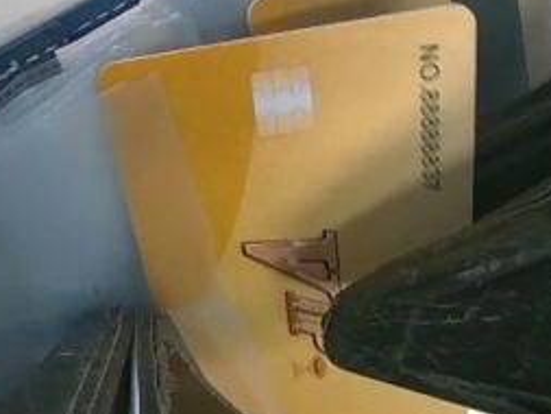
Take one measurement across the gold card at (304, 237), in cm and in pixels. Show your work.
Physical size: about 5.4 cm
Edge pixels: (144, 264), (469, 211)
Apparent size = sqrt((469 - 144)^2 + (264 - 211)^2) = 329 px
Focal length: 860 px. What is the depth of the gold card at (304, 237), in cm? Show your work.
Distance from the camera = focal length * physical size / apparent size = 860 * 5.4 / 329 = 14.1 cm
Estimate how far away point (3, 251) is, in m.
0.14
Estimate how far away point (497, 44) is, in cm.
15.3
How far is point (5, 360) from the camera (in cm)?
14.5
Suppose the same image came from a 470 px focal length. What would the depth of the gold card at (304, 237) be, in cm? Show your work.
Distance from the camera = focal length * physical size / apparent size = 470 * 5.4 / 329 = 7.7 cm
